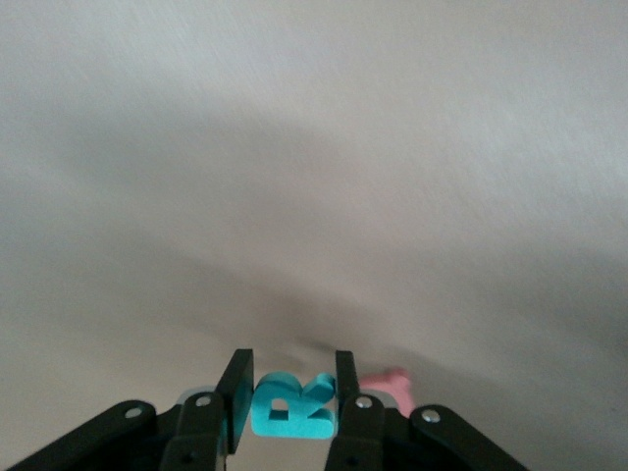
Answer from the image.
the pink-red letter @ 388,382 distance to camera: 19.0 centimetres
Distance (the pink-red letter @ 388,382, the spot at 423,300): 4.5 centimetres
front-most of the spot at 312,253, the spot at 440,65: the spot at 440,65
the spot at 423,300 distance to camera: 18.6 centimetres
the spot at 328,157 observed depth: 17.8 centimetres
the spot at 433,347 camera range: 19.1 centimetres
